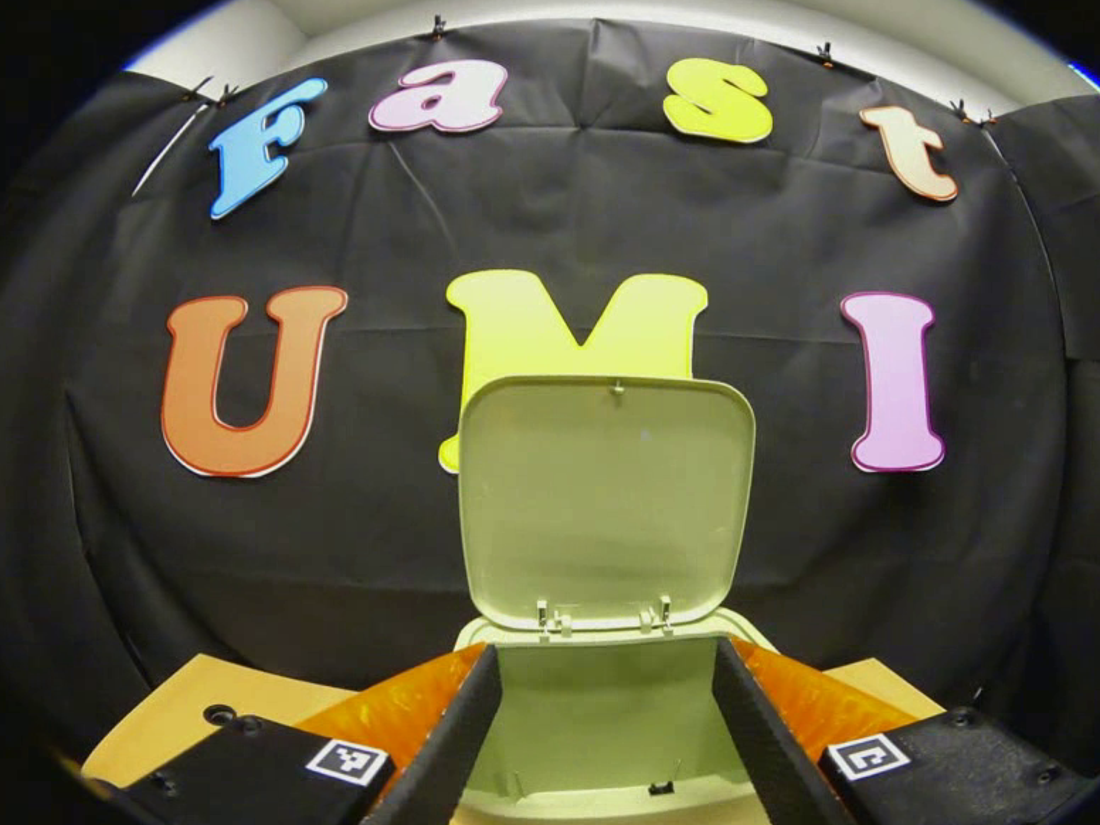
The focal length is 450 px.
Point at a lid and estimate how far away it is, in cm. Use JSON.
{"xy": [601, 457], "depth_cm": 28.6}
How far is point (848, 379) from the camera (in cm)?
57.0
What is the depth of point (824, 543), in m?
0.601
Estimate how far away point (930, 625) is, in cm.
61.2
